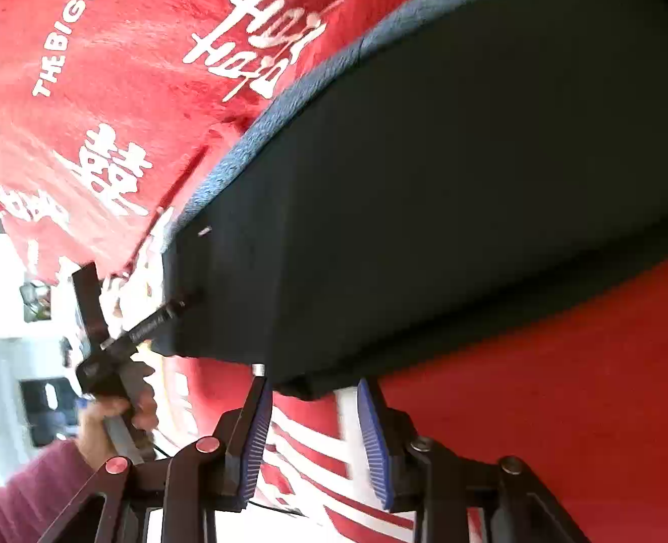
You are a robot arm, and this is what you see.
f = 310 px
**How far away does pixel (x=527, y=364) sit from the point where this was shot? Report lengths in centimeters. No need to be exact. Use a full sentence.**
Pixel (x=527, y=364) lies at roughly 10 centimeters from the camera.

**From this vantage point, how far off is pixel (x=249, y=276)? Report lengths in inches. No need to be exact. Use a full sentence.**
Relative to the camera, pixel (x=249, y=276) sits at a depth of 9 inches.

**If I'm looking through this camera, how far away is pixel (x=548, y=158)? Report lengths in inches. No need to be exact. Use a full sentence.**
Looking through the camera, pixel (x=548, y=158) is about 4 inches away.

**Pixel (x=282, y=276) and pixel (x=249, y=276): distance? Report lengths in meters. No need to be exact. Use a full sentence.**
The distance separating pixel (x=282, y=276) and pixel (x=249, y=276) is roughly 0.06 meters.

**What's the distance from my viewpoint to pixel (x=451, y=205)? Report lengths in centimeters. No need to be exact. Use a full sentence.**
Pixel (x=451, y=205) appears at a camera distance of 12 centimeters.

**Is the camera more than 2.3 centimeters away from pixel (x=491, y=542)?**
Yes.

